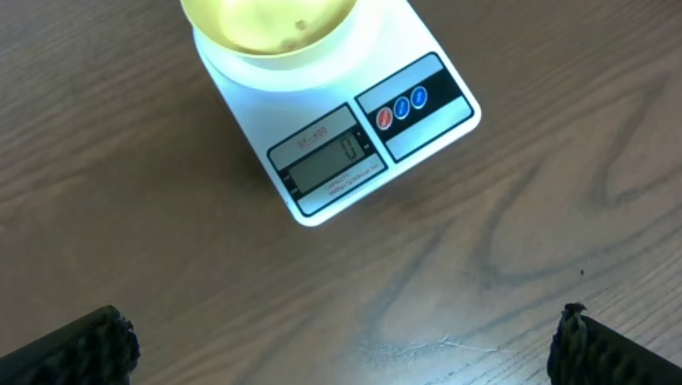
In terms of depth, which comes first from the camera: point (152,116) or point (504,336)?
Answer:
Point (504,336) is in front.
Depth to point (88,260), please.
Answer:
Estimated at 33.2cm.
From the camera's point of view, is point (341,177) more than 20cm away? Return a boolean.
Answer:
True
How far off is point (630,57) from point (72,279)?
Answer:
Roughly 44.5cm in a straight line.
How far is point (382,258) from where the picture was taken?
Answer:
Looks like 31.4cm.
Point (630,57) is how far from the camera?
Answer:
Roughly 32.6cm.
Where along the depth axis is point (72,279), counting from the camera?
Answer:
That's 33.0cm.
